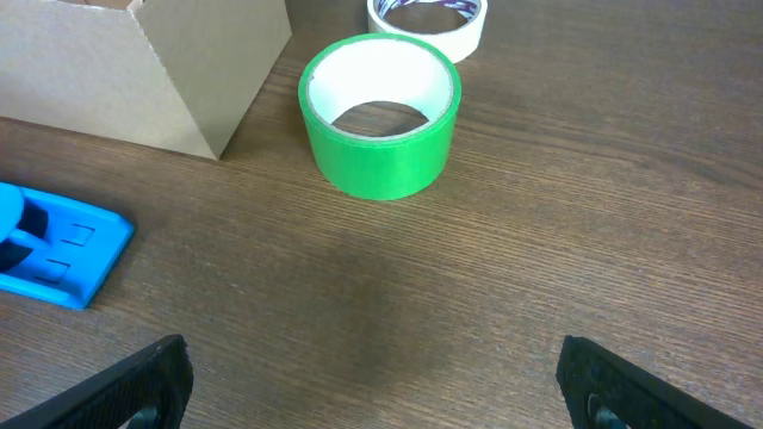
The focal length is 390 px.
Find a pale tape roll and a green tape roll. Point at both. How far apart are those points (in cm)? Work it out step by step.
Pale tape roll: pixel (457, 42), depth ~ 28.1 cm
Green tape roll: pixel (377, 67), depth ~ 24.9 cm
Difference across the image ~ 6.5 cm
Depth difference = 28.1 - 24.9 = 3.2 cm
Total distance = sqrt(difference across the image**2 + depth difference**2) = sqrt(6.5**2 + 3.2**2) = 7.2 cm
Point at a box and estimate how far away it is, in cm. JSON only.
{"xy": [141, 72], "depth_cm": 19.7}
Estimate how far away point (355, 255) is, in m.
0.22
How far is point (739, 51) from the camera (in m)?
0.30
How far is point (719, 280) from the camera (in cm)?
20.7
